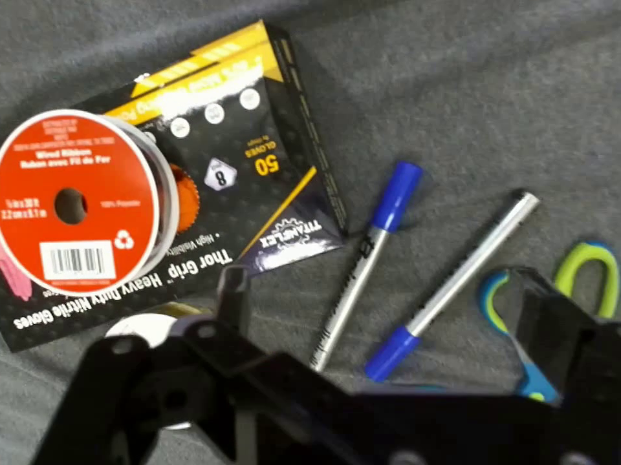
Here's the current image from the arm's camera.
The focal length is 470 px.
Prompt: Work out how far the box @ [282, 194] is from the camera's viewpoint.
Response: I'd say 27.2 cm.

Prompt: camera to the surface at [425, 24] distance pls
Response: It's roughly 29.0 cm from the lens.

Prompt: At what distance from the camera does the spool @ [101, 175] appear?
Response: It's about 24.3 cm away.

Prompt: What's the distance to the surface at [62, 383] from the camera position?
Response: Its depth is about 38.2 cm.

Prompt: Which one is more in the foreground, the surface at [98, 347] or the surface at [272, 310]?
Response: That's the surface at [98, 347].

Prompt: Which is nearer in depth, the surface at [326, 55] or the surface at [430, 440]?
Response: The surface at [430, 440] is nearer the lens.

